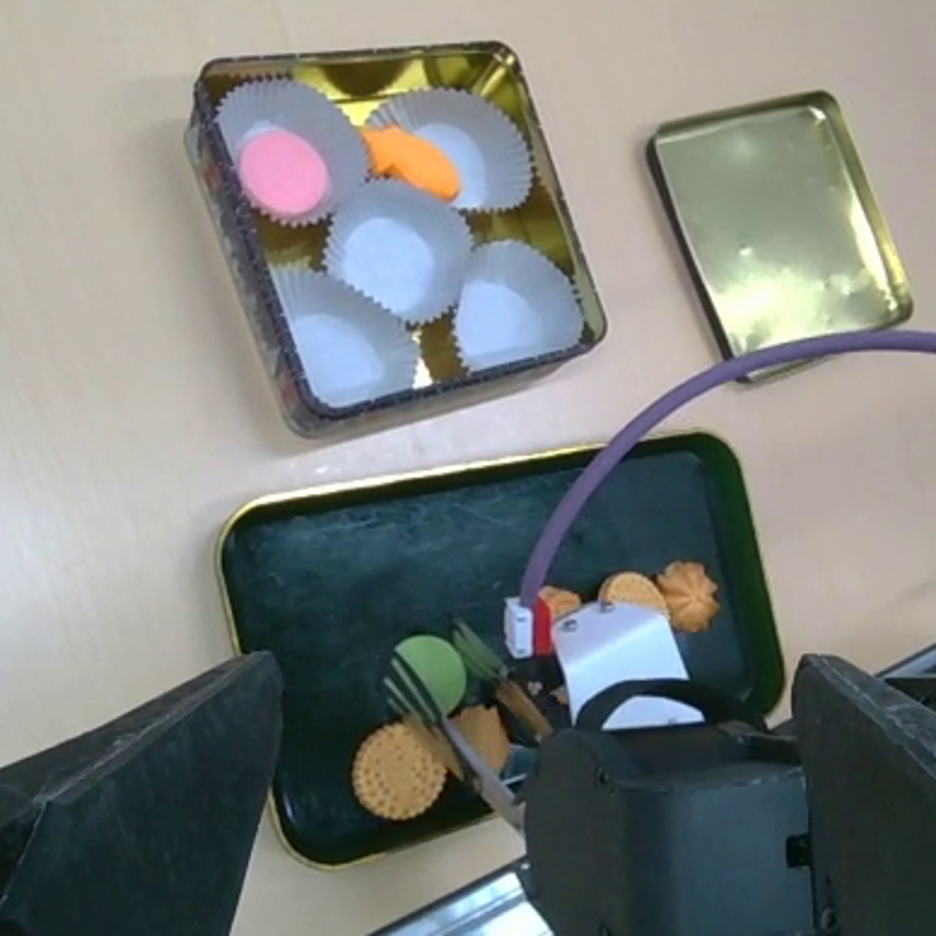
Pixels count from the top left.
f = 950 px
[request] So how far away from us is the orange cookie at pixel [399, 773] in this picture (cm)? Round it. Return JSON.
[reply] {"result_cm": 47}
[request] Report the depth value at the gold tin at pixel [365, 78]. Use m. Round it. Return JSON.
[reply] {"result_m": 0.48}
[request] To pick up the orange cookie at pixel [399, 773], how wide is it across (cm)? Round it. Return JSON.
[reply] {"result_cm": 4}
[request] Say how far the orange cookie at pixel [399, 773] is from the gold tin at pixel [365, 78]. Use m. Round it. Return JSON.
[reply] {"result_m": 0.35}
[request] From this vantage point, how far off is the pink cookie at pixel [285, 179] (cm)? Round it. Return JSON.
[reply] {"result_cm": 47}
